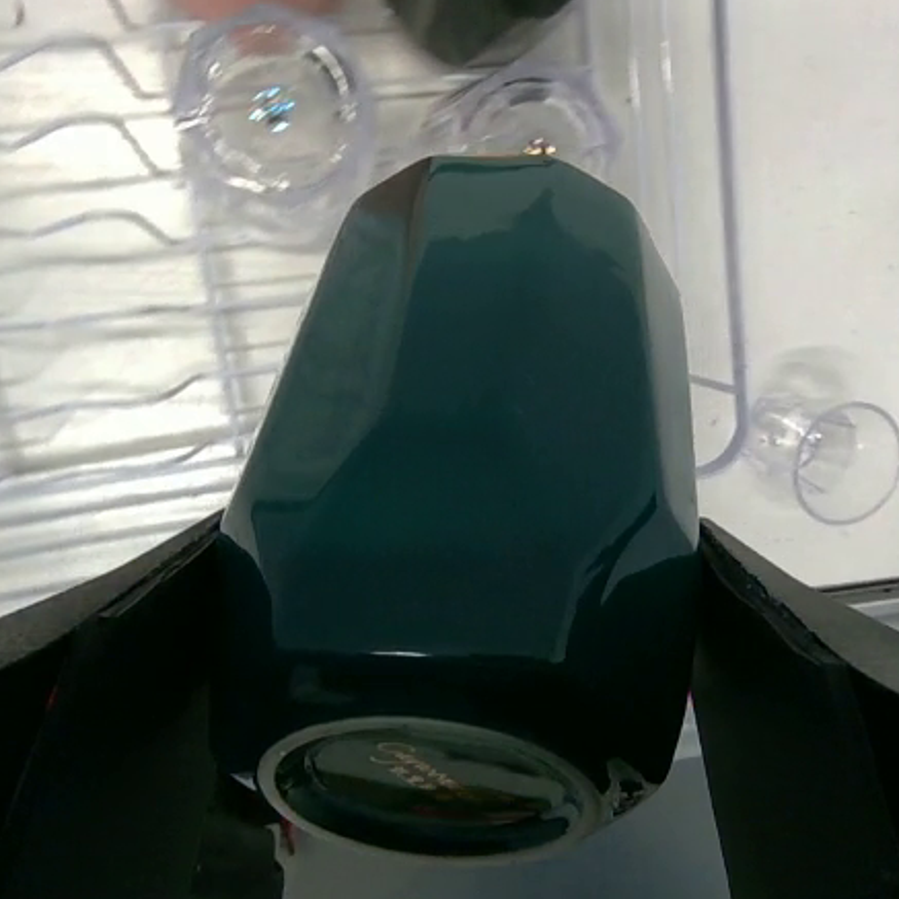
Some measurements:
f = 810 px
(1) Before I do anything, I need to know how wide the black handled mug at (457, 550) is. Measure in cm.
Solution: 6.6 centimeters
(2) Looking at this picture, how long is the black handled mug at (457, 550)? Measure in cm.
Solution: 12.1 centimeters
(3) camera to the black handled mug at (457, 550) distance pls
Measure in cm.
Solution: 10.0 centimeters
